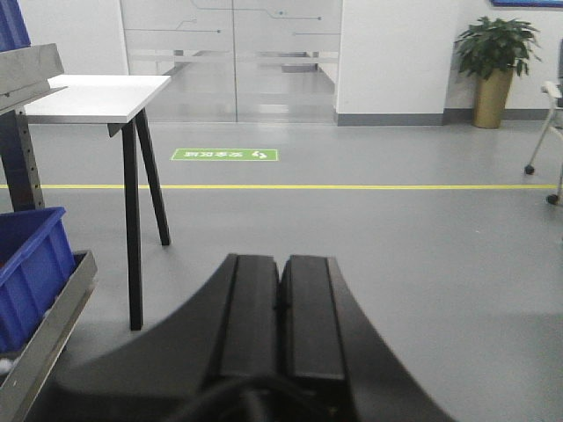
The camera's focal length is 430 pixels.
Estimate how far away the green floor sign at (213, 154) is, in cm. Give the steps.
Physical span ≈ 73.0 cm
Endpoints: (173, 154), (277, 154)
Span in the image = 277 − 173 = 104 px
Distance from the camera = focal length × physical span ÷ span in the image = 430 × 73.0 ÷ 104 = 301.8 cm
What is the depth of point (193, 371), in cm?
6.8
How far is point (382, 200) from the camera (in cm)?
241.5
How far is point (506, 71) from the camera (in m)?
3.624
